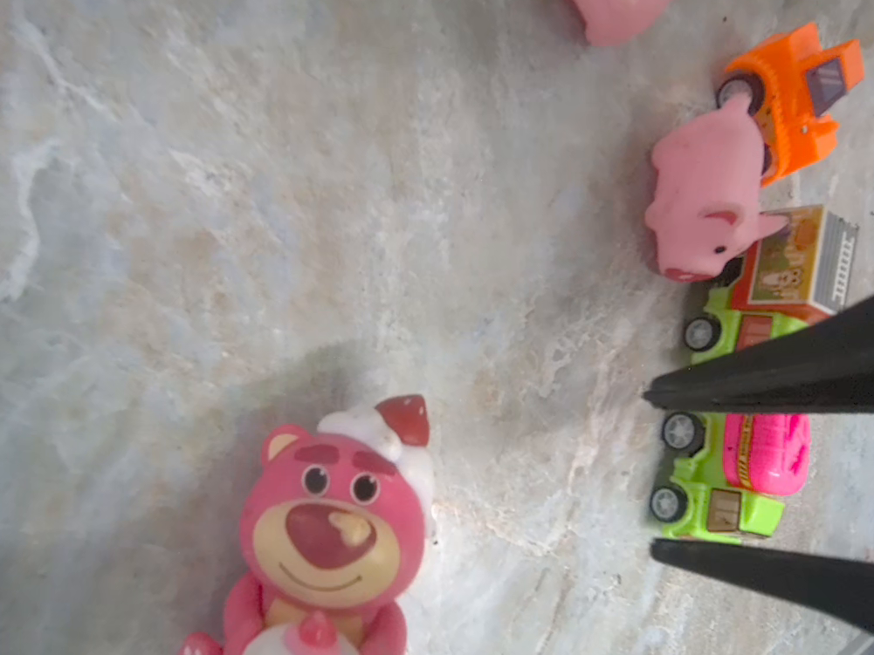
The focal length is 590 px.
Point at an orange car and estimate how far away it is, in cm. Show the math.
Position in the image: (794, 96)
Opposite edges: (774, 37), (830, 153)
Size in the image = √((830 − 774)² + (153 − 37)²) = 129 px
True size ≈ 4.2 cm
Distance from the camera = focal length × true size ÷ size in the image = 590 × 4.2 ÷ 129 = 19.2 cm
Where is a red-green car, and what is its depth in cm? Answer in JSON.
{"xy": [776, 285], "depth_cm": 18.2}
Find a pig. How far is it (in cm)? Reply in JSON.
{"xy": [709, 196], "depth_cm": 17.2}
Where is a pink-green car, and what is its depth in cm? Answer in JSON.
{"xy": [731, 475], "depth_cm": 18.5}
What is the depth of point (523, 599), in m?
0.174
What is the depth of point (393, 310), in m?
0.145
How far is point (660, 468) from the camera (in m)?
0.204
